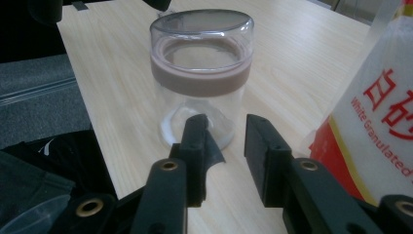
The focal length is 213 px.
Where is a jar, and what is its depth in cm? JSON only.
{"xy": [201, 73], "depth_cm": 13.9}
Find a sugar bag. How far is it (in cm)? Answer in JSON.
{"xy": [380, 117], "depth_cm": 11.5}
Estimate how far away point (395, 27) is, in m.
0.119
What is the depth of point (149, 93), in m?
0.265
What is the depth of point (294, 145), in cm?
22.1
